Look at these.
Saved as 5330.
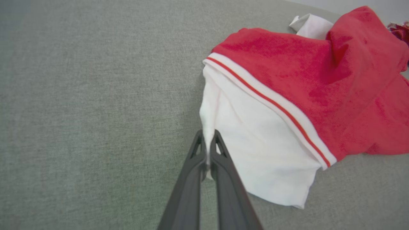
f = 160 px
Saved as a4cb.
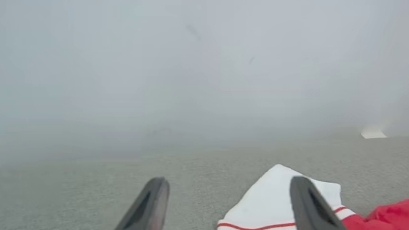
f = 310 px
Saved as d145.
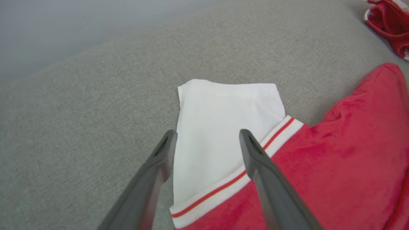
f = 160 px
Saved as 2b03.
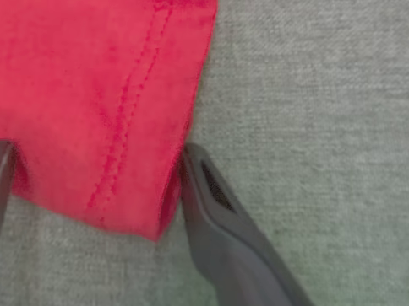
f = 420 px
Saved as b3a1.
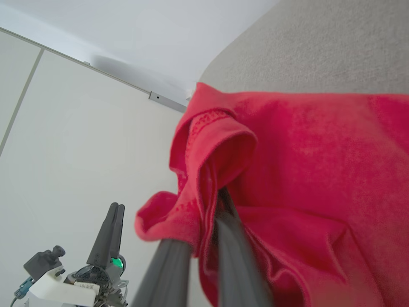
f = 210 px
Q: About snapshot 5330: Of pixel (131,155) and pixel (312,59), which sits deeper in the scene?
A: The farther one is pixel (312,59).
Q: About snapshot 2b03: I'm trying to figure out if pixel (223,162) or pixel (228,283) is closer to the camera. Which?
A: That's pixel (228,283).
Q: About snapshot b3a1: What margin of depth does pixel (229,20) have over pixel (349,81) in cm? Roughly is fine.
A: About 56 cm.
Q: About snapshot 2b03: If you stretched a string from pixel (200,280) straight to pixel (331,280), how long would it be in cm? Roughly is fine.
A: Around 3 cm.
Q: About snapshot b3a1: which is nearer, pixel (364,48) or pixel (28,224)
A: Pixel (364,48) sits closer.
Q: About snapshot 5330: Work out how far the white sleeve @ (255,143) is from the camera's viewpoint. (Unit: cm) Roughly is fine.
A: It's about 13 cm away.
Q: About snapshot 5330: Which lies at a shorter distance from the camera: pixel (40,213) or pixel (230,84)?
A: Pixel (40,213) is nearer.
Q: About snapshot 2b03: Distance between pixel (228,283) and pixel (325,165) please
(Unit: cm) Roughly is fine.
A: approx 4 cm
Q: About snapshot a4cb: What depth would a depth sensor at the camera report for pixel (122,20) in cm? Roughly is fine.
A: 51 cm or so.
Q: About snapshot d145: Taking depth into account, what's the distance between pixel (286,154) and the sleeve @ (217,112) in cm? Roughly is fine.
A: Roughly 8 cm in a straight line.
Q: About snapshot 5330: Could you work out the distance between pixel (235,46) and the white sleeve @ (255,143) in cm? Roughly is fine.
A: About 10 cm.
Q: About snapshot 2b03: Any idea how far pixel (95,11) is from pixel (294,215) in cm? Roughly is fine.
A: I get 7 cm.
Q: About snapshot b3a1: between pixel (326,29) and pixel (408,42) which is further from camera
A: Probably pixel (326,29).
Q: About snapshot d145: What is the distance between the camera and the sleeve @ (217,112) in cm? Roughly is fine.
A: Estimated at 17 cm.
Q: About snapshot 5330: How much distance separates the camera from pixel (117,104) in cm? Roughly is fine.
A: Estimated at 12 cm.
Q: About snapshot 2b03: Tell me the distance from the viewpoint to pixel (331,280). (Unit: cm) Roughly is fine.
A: Close to 10 cm.
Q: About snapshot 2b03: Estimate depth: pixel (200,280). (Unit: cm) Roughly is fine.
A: Roughly 10 cm from the viewpoint.
